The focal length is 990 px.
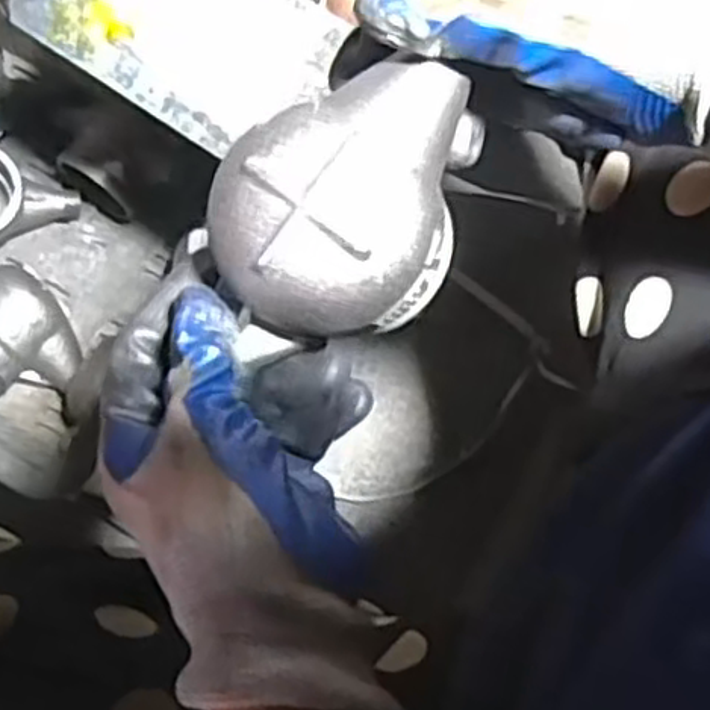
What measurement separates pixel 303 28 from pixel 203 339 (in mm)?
343

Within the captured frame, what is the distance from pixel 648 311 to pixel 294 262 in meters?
0.209

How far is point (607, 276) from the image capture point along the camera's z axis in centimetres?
49.3

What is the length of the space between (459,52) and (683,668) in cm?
20.1

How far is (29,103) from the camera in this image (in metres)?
0.841

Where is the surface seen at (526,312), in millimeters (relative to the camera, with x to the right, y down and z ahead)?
(142, -37, 838)

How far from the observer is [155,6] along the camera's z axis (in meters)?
0.612

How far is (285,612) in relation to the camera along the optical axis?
0.969 feet

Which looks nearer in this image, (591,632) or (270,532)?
(591,632)

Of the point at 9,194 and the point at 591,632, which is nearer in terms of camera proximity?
the point at 591,632

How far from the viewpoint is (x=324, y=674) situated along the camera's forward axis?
292 millimetres

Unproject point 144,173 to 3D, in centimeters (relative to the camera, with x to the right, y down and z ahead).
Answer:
(-17.6, -15.2, 81.1)

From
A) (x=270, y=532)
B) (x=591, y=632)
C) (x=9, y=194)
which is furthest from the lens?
(x=9, y=194)

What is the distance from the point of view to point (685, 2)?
0.321 meters

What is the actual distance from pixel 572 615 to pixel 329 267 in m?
0.128

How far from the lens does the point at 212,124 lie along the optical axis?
1.932ft

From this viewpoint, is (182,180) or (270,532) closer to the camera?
(270,532)

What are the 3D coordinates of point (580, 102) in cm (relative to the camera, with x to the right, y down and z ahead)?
(7.7, -8.7, 33.7)

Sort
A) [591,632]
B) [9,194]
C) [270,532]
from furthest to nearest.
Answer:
[9,194] → [270,532] → [591,632]

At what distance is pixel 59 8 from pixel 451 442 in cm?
43.7

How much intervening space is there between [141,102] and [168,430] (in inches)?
13.62

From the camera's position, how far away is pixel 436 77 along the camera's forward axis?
33.6cm

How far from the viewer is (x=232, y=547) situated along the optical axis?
0.293 m
